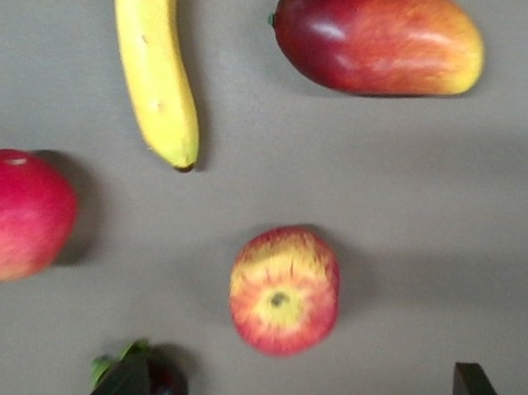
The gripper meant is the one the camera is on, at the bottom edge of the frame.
Question: Does the direction the gripper faces take it within 3 centimeters of the apple?
Answer: Yes.

Question: Compute the lateral displacement of the banana from the center of the fingertips. I need it in cm. Tell me briefly.
Answer: About 9.2 centimeters to the left.

Question: Along the approach vector, what's the offset from the TCP to the banana? I need it in cm. Tell me briefly.
Answer: 14.7 centimeters more.

Question: In gripper-forward terms, how far away is the apple from the tips? I need it in cm. Tell me briefly.
Answer: Around 13.0 centimeters forward.

